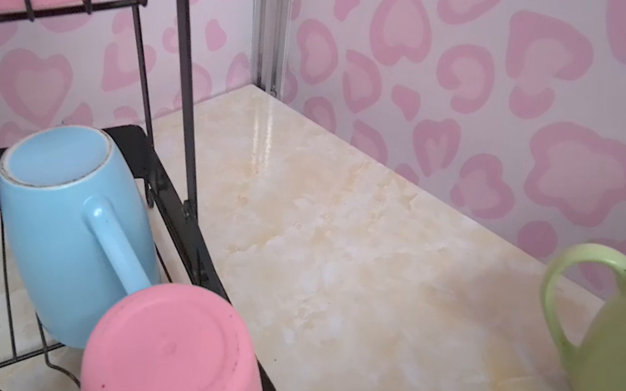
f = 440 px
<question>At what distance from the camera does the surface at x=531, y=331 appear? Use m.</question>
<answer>0.344 metres from the camera.</answer>
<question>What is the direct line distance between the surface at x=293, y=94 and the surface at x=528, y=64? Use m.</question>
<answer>Roughly 0.294 metres.</answer>
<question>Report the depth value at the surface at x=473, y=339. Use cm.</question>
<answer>The surface at x=473, y=339 sits about 32.9 centimetres away.</answer>
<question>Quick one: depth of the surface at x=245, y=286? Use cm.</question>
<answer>33.1 centimetres from the camera.</answer>
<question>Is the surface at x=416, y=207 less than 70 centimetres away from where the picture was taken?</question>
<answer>Yes</answer>
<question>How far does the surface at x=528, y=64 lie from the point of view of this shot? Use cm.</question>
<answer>The camera is 43.4 centimetres from the surface at x=528, y=64.</answer>
